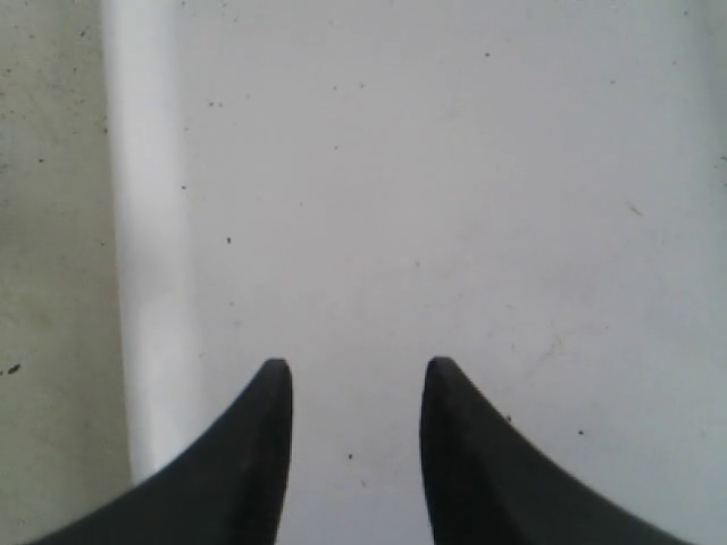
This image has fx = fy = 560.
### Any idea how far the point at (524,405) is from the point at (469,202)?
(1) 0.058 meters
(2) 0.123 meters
1

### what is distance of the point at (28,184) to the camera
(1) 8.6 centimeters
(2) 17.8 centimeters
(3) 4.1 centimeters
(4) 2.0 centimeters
2

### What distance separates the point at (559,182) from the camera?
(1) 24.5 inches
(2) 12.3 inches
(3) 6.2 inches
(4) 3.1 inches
3

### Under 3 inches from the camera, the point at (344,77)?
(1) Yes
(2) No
2

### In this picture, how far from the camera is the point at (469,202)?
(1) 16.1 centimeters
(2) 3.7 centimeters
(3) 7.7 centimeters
1

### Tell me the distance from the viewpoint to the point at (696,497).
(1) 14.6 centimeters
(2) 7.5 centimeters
1

